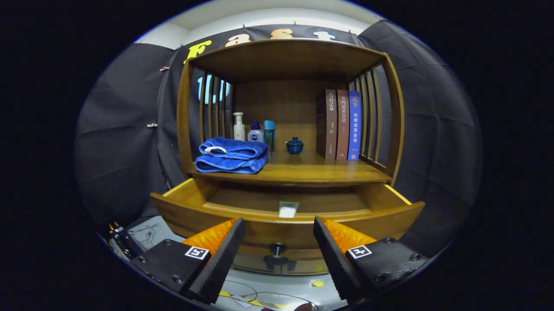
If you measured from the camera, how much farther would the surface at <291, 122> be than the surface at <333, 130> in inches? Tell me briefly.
Just about 6.7 in.
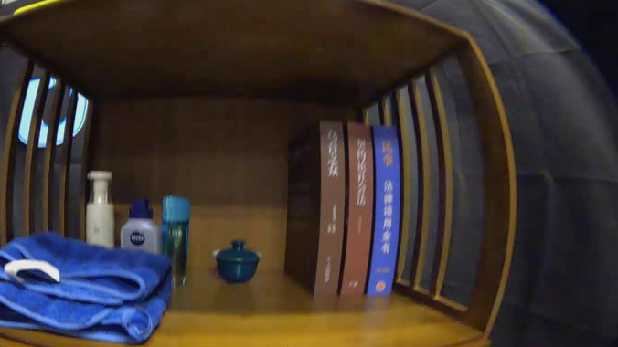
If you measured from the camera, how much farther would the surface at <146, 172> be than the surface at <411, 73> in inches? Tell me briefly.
Just about 2.7 in.
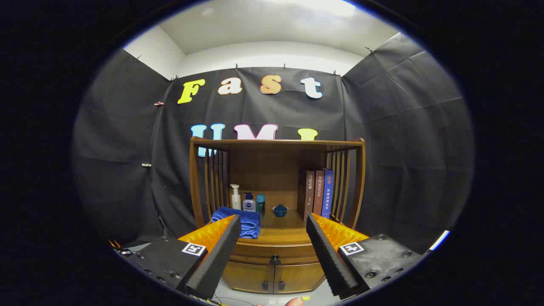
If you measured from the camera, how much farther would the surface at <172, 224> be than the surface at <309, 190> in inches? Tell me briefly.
Just about 15.7 in.
